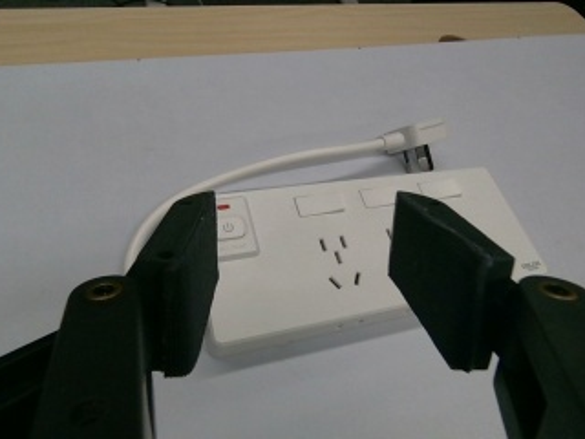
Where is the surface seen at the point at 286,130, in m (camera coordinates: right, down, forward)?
(-0.005, -0.067, 0.302)

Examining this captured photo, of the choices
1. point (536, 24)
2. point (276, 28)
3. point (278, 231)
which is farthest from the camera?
point (536, 24)

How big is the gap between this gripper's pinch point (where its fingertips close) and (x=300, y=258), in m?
0.111

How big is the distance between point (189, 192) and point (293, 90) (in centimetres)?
13.8

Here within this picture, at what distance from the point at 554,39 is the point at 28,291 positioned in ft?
1.849

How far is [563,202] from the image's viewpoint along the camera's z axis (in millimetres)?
326

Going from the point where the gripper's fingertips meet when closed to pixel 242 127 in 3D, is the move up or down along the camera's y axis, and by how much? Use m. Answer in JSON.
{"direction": "up", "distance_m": 0.071}

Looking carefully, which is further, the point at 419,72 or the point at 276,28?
the point at 276,28

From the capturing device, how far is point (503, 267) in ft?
0.257

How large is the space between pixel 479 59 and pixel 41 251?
42.2 centimetres

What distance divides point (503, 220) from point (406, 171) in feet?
0.248

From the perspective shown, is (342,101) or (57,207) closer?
(57,207)

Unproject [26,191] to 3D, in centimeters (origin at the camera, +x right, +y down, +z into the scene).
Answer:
(-16.0, -1.7, 23.1)

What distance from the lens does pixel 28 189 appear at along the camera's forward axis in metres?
0.233

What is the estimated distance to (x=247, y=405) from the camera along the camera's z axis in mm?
200

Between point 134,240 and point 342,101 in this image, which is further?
point 342,101

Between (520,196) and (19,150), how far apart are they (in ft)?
1.184

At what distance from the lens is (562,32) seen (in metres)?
0.521

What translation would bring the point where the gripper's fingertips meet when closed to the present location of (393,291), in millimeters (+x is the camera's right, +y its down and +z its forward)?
(50, 38, 111)

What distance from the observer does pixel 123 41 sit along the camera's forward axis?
0.347m

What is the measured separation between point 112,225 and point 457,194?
221 mm

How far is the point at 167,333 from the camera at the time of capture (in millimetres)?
76

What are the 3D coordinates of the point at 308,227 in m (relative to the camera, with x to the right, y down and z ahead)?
(0.009, 0.005, 0.231)

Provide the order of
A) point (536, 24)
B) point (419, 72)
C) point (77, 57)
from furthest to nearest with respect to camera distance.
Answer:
point (536, 24) > point (419, 72) > point (77, 57)

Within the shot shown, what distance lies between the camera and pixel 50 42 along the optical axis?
1.075 ft

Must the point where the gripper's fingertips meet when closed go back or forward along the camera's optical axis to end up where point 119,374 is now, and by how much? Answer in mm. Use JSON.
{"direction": "back", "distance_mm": 58}

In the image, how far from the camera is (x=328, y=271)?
0.721 feet
